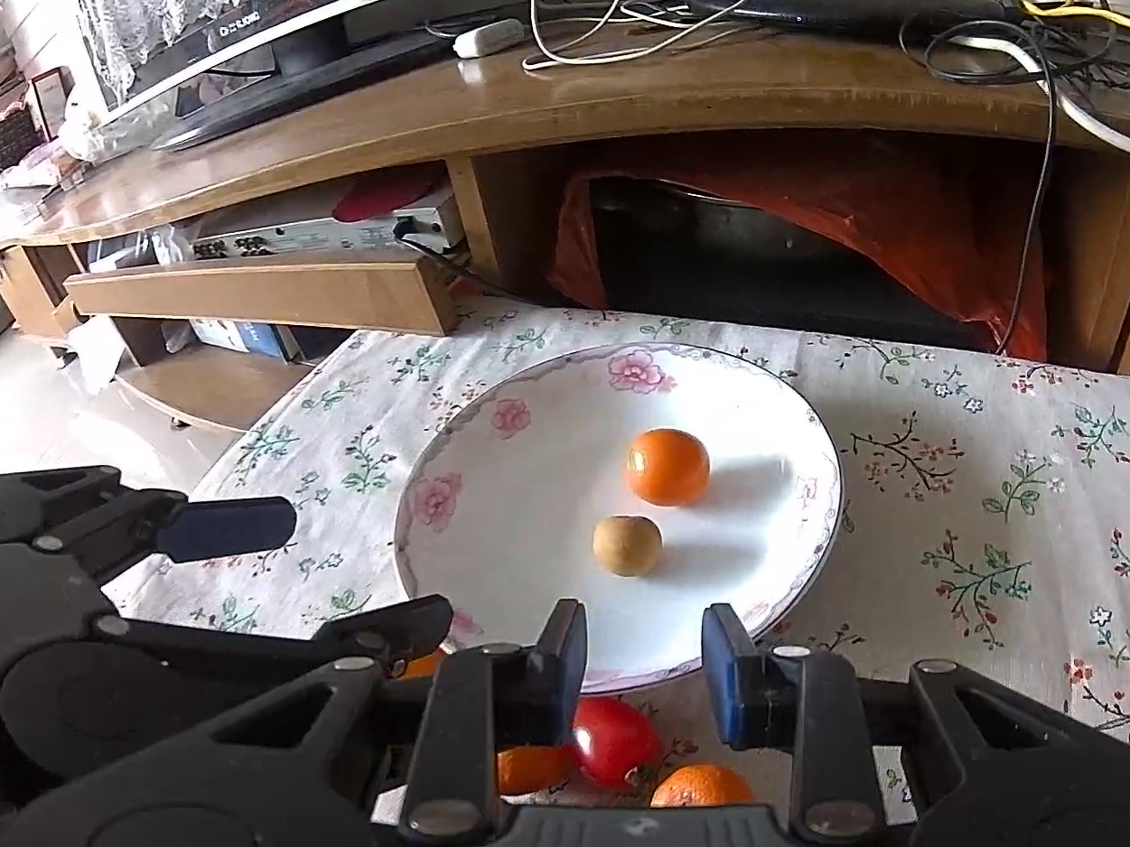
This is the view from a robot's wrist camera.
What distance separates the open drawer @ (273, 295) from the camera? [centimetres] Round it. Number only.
46
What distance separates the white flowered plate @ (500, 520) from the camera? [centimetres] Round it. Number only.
29
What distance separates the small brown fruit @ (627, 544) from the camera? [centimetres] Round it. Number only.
26
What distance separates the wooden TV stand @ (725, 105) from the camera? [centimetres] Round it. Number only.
30
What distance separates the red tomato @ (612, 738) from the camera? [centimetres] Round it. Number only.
20
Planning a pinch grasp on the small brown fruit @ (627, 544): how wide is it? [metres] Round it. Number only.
0.03
